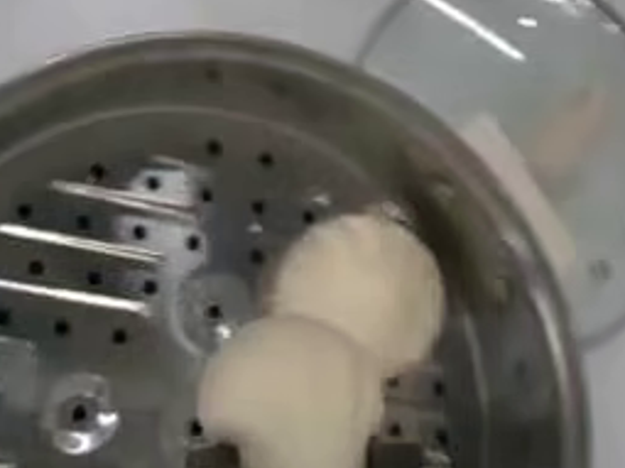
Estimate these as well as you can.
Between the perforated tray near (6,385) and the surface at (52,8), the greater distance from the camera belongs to the surface at (52,8).
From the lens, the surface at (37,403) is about 0.33 metres away.
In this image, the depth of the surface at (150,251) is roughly 0.35 metres.
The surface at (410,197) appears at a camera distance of 0.38 metres.
